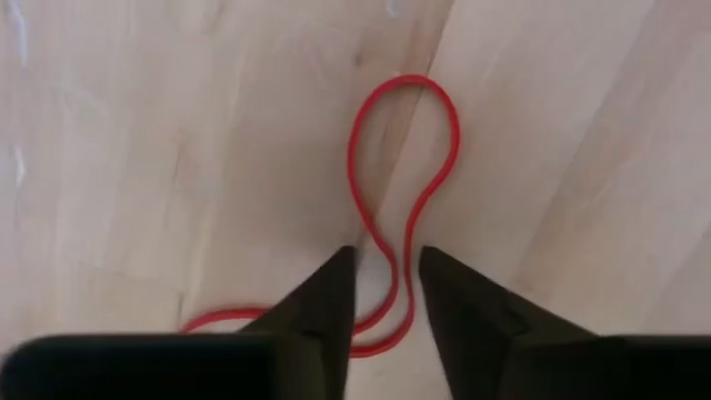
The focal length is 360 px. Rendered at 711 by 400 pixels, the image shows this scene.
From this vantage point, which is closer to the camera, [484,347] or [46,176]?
[484,347]

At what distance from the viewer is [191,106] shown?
3.38 inches

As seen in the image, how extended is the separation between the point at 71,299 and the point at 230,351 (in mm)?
103

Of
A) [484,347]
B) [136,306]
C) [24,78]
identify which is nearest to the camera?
[484,347]

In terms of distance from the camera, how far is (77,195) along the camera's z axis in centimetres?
9.4

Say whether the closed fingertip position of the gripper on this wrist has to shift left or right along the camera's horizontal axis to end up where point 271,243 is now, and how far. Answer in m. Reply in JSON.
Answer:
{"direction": "left", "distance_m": 0.034}

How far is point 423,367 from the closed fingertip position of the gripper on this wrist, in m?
0.033

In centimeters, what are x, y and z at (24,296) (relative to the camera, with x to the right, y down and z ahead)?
(-9.9, 2.8, 10.6)

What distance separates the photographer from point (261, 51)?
0.081 metres

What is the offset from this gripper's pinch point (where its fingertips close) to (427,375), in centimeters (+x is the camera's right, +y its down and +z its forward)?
(1.1, 3.4, 0.2)

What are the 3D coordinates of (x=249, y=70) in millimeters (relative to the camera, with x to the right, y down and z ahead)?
(-25, -31, 83)

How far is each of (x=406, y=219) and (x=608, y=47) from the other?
60mm

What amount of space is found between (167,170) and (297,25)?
0.049 metres

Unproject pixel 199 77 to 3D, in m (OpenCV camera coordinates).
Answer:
(-0.037, -0.029, 0.083)

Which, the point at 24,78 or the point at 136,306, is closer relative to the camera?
the point at 24,78

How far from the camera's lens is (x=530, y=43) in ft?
0.259

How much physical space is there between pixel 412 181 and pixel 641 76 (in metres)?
0.057

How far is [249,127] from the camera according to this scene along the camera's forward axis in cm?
8.7

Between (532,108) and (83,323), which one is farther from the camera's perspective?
(83,323)

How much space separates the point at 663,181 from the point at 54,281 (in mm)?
168

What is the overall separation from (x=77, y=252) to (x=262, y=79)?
7.3cm

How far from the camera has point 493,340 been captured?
61 mm

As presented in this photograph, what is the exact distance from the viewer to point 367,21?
0.257 feet

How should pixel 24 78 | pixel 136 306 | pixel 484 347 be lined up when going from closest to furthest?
1. pixel 484 347
2. pixel 24 78
3. pixel 136 306

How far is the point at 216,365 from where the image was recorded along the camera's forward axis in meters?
0.035

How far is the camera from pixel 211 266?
0.330 ft

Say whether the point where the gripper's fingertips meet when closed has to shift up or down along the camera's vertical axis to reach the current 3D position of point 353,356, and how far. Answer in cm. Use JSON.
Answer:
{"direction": "down", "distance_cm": 2.7}
